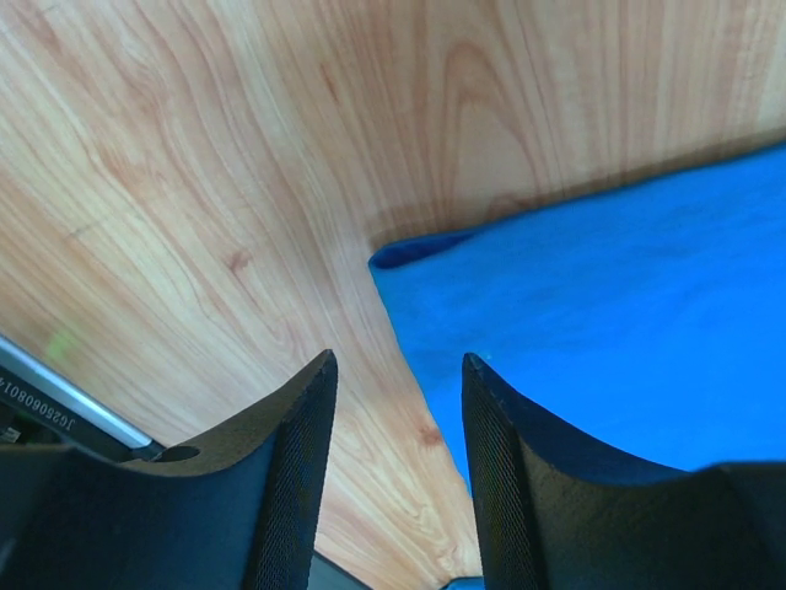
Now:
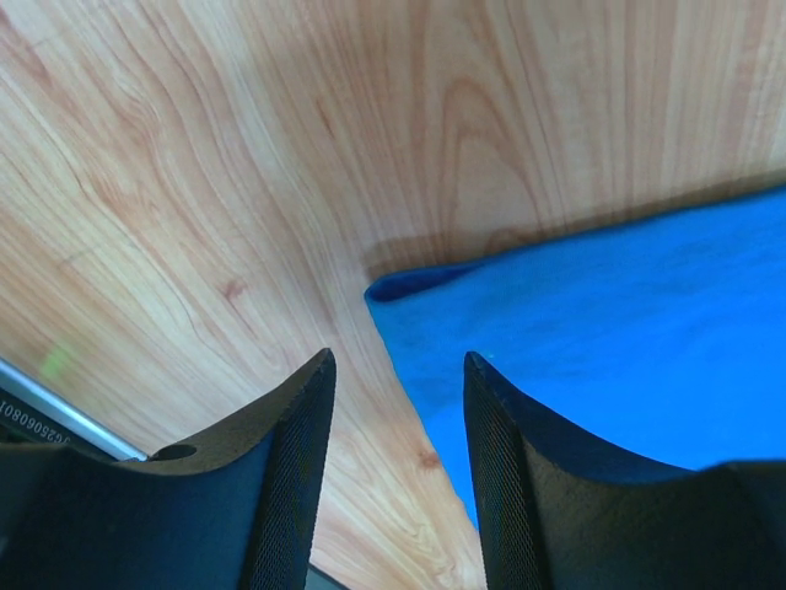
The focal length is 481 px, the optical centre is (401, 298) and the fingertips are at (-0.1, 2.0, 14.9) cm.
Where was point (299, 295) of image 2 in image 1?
[303, 266]
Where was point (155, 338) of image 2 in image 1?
[160, 314]
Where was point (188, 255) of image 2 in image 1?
[194, 226]
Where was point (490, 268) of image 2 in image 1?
[489, 234]
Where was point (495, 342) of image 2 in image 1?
[495, 311]
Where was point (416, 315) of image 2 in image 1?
[418, 283]
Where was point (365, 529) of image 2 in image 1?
[368, 511]
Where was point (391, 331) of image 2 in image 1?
[394, 300]
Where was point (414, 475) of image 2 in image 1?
[416, 452]
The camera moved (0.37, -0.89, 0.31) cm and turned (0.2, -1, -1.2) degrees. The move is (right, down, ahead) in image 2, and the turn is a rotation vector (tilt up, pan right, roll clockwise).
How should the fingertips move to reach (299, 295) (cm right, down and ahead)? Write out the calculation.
Same point in image 1: (303, 266)
Lens distortion: small
With the camera's turn undone = (303, 266) rotated by (-0.2, 1, 1.2) degrees = (312, 266)
Parallax in y = 266 - 295 = -29 px
Pixels from centre = 266 - 298 = -32 px
Depth = (focal length * move down - pixels from centre * move ahead) / parallax = (481 * (-0.89) - (-32) * 0.31) / (-29) = (-428.09 - (-9.92)) / (-29) = -418.17 / (-29) = 14.4 cm
Right of the camera = (x - centre x) * depth / focal length = (299 - 401) * 14.4 / 481 = -3.1 cm
Down from the camera = (y - centre y) * depth / focal length = (295 - 298) * 14.4 / 481 = -0.1 cm
From the fingertips = (right, down, depth) - fingertips = (-3.1, -0.1, 14.4) - (-0.1, 2.0, 14.9) = (-3.0, -2.1, -0.5) cm
Would the fingertips close on that exact spot? maybe
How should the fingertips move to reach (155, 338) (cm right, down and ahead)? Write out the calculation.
Same point in image 1: (160, 314)
Lens distortion: small
With the camera's turn undone = (160, 314) rotated by (-0.2, 1, 1.2) degrees = (170, 311)
Parallax in y = 311 - 338 = -27 px
Pixels from centre = 311 - 298 = 13 px
Depth = (focal length * move down - pixels from centre * move ahead) / parallax = (481 * (-0.89) - 13 * 0.31) / (-27) = (-428.09 - 4.03) / (-27) = -432.12 / (-27) = 16.0 cm
Right of the camera = (x - centre x) * depth / focal length = (155 - 401) * 16.0 / 481 = -8.2 cm
Down from the camera = (y - centre y) * depth / focal length = (338 - 298) * 16.0 / 481 = 1.3 cm
From the fingertips = (right, down, depth) - fingertips = (-8.2, 1.3, 16.0) - (-0.1, 2.0, 14.9) = (-8.1, -0.7, 1.1) cm
Would the fingertips close on that exact spot? no
